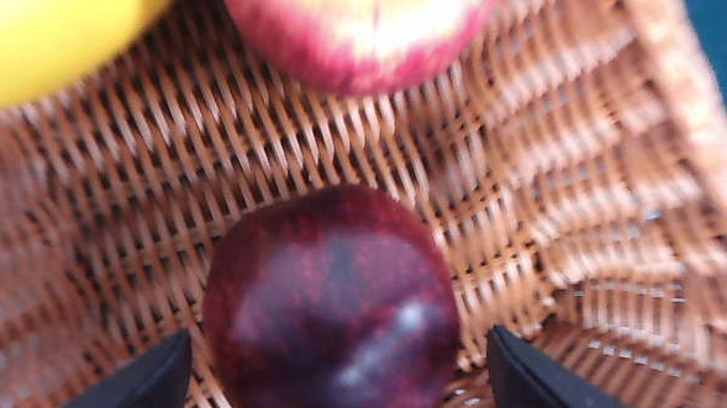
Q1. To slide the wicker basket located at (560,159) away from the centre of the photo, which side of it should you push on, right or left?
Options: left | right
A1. left

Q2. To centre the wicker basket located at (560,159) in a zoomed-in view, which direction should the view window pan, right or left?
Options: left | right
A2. right

